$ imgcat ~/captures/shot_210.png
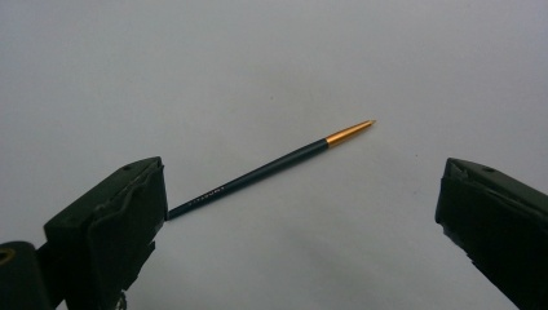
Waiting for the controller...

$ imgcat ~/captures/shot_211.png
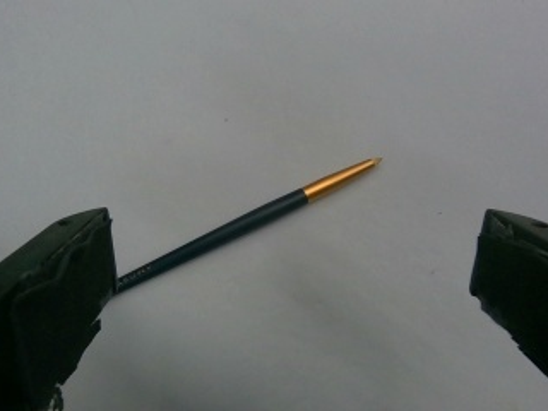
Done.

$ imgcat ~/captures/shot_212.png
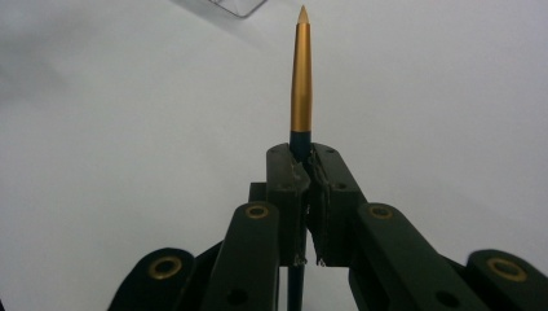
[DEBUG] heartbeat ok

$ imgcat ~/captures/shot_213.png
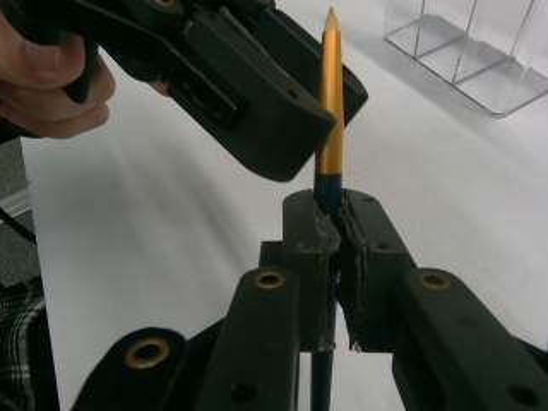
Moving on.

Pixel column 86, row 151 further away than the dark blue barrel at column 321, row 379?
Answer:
Yes
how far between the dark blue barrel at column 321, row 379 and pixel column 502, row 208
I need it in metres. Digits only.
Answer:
0.163
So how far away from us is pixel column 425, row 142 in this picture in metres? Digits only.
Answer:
0.239
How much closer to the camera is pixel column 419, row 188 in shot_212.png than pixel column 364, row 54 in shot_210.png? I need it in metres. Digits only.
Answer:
0.044
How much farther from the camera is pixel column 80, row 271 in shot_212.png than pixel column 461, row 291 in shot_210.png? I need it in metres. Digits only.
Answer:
0.052
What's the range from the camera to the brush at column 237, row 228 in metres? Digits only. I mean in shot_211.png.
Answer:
0.162
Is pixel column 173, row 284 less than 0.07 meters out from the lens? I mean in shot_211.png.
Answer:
No
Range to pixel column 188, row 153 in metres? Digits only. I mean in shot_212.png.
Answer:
0.228
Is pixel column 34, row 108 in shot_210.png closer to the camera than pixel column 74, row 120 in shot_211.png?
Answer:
No
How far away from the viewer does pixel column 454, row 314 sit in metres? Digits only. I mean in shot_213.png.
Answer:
0.059
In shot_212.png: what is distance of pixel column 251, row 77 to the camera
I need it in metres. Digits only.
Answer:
0.250
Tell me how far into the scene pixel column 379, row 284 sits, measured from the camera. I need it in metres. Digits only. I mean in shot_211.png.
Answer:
0.159
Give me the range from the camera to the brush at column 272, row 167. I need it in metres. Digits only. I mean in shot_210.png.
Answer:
0.182
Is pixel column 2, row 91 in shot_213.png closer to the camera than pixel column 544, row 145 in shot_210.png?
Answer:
Yes
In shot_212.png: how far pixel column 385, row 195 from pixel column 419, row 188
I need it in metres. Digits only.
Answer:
0.022
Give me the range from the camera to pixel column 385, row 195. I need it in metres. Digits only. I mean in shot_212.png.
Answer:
0.188
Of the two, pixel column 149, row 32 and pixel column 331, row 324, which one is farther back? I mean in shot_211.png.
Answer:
pixel column 149, row 32
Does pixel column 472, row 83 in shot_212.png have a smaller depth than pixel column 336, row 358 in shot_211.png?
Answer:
No
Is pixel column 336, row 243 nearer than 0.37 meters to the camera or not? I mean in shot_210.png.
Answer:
Yes
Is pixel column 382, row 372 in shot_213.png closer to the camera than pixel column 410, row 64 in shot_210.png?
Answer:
Yes
